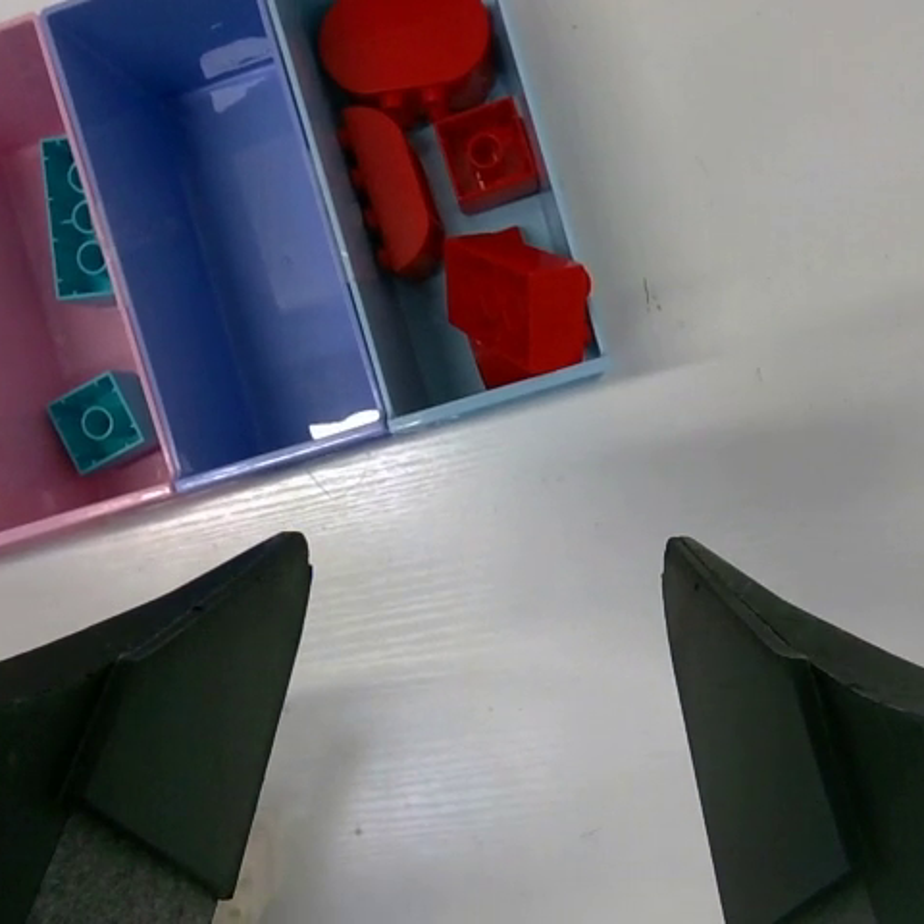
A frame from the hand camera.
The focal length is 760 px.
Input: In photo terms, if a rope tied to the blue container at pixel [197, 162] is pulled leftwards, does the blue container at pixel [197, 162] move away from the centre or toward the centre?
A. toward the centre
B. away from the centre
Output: B
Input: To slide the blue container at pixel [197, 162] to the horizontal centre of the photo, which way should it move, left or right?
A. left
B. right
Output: B
